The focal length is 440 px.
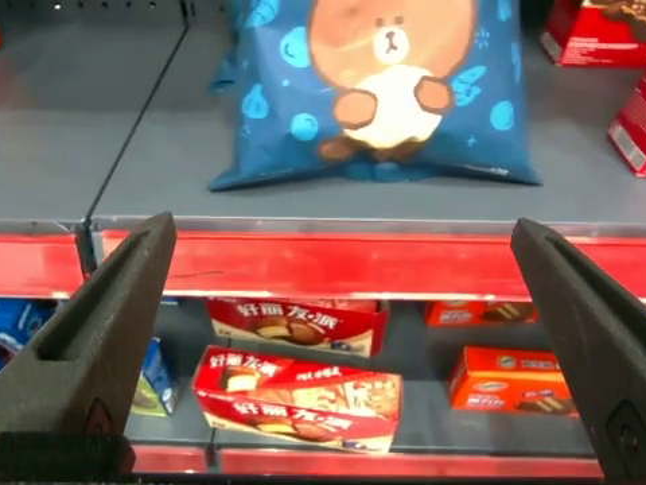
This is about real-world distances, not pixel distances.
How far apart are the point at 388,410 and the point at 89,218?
36.6 centimetres

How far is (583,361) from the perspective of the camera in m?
0.090

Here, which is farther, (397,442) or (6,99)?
(397,442)

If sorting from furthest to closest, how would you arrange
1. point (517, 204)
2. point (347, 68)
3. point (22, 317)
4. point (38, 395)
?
point (22, 317) > point (517, 204) > point (347, 68) > point (38, 395)

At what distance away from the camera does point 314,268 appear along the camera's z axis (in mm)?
264

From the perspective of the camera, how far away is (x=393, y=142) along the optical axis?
0.240 meters

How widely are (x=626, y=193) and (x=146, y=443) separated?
0.593 metres

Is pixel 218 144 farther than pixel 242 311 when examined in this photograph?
No

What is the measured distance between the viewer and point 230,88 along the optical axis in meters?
0.363

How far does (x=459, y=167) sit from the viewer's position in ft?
0.873

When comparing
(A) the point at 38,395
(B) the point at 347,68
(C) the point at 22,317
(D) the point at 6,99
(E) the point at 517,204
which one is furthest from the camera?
(C) the point at 22,317

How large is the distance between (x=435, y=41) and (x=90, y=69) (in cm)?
31.2

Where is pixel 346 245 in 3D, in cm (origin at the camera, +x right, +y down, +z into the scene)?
(1.4, 0.2, 25.9)

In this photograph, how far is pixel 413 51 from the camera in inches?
8.89

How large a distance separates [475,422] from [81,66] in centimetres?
60.4

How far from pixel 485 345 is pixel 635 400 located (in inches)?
24.28

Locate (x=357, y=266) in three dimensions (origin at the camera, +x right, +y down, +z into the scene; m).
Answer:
(0.020, 0.014, 0.264)

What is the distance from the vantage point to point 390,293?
271 mm

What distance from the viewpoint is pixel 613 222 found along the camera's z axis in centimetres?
25.7

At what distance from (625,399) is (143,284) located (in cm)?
9.6

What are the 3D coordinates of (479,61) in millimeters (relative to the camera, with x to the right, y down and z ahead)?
(82, -95, 231)

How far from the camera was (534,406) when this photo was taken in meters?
0.570

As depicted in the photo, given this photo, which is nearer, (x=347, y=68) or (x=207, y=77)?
(x=347, y=68)
